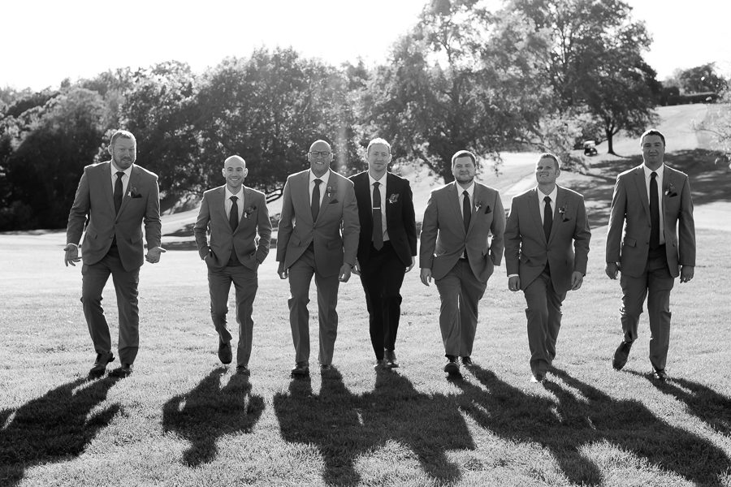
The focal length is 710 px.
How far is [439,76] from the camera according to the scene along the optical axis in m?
36.8

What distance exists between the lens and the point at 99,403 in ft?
21.1

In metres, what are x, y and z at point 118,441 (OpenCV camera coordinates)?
(-1.96, 1.57, 5.62)

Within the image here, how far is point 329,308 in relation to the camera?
7.97m

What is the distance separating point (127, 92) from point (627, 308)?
136 feet

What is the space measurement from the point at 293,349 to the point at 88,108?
190 ft

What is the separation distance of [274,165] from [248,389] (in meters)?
33.2

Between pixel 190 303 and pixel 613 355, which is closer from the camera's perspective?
pixel 613 355

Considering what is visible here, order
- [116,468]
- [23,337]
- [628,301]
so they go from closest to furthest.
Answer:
[116,468] < [628,301] < [23,337]

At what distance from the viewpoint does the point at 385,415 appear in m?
6.34

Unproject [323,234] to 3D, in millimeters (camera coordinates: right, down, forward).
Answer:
(-467, -95, 7930)

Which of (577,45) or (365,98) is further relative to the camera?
(577,45)

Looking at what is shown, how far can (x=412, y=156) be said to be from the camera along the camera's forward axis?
125 ft

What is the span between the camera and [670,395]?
677 cm

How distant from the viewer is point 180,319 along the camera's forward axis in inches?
458

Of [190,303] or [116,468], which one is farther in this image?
[190,303]

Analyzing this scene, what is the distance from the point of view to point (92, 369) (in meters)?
7.62

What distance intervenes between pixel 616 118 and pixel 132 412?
55.0m

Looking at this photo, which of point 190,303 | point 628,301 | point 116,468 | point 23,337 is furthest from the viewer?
point 190,303

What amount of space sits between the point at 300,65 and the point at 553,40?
22.4 metres

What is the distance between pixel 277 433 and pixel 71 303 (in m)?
7.78

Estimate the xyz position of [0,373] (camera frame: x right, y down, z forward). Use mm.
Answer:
(-3957, 1413, 7703)

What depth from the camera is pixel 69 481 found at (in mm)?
4797
